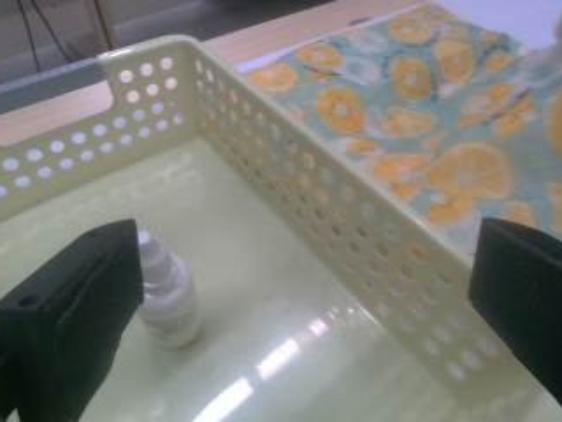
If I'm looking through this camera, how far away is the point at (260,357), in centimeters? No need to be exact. 21 cm
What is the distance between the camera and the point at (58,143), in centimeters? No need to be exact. 26 cm
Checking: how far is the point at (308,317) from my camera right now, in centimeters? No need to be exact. 22 cm
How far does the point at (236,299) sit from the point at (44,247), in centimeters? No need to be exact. 13 cm
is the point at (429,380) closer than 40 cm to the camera Yes
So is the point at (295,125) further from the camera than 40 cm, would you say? No
